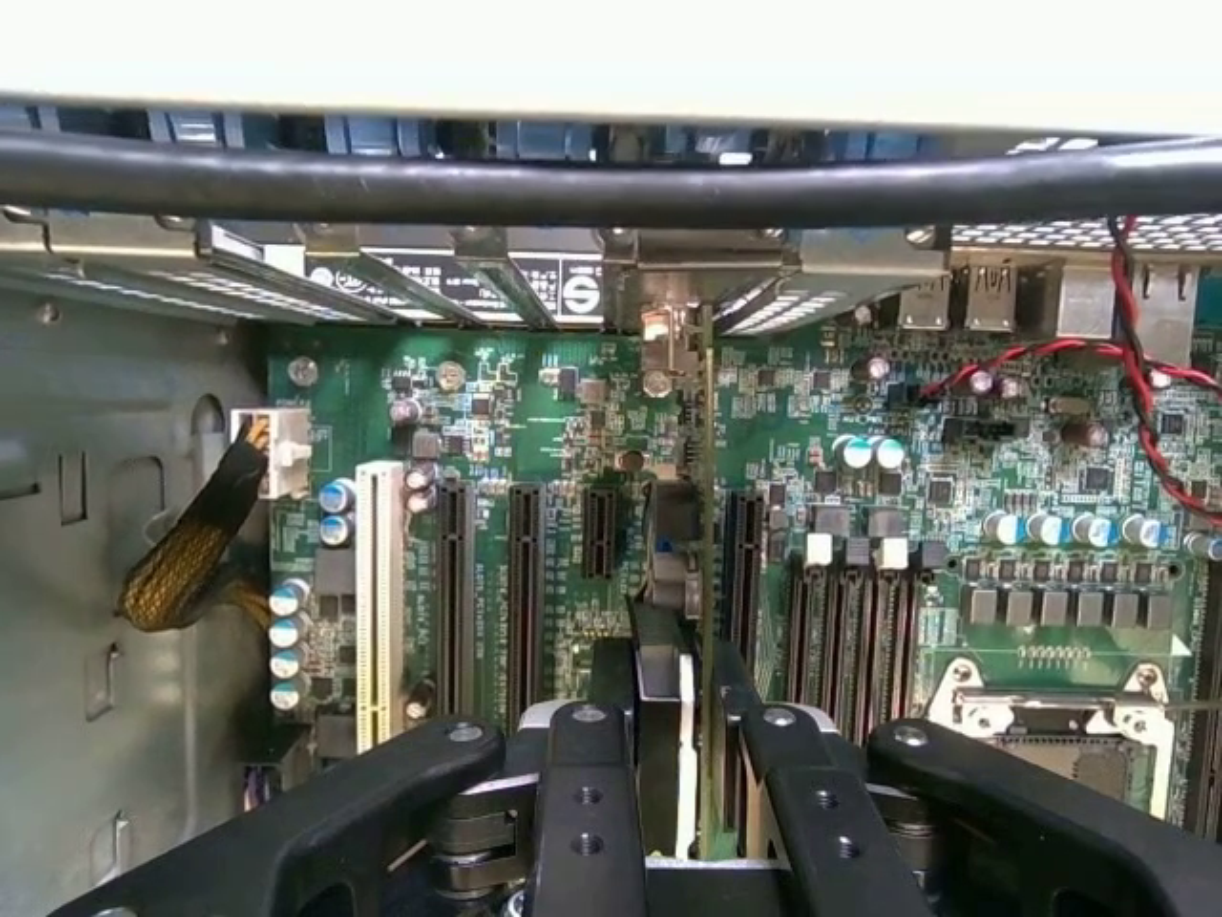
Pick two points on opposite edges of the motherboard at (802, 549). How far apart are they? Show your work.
Physical size ≈ 27.3 cm
Edges: (272, 509), (1205, 580)
Size in pixels = sqrt((1205 - 272)^2 + (580 - 509)^2) = 936 px
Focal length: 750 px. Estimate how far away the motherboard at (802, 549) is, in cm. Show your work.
Depth = focal length * physical size / size in pixels = 750 * 27.3 / 936 = 21.9 cm
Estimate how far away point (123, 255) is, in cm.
10.2
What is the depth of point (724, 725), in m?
0.118
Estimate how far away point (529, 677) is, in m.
0.217
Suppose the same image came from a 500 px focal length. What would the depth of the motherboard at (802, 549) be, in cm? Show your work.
Depth = focal length * physical size / size in pixels = 500 * 27.3 / 936 = 14.6 cm
